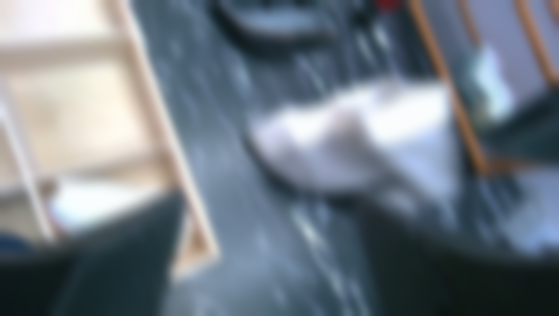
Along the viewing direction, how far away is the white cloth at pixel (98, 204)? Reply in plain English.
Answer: About 22.4 centimetres.
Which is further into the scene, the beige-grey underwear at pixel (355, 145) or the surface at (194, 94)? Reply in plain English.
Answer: The surface at (194, 94) is the more distant one.
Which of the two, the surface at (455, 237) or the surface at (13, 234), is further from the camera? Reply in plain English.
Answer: That's the surface at (13, 234).
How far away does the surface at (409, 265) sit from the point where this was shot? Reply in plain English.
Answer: 8.9 centimetres.
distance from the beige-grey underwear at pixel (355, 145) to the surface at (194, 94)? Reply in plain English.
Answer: It's about 19.0 centimetres.
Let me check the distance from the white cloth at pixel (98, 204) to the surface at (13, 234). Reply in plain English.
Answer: Straight line: 8.0 centimetres.
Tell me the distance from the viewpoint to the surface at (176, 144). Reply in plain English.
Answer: The surface at (176, 144) sits about 26.2 centimetres away.
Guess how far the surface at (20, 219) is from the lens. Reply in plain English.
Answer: I'd say 23.5 centimetres.
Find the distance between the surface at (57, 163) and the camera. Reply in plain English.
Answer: It's roughly 25.6 centimetres from the lens.
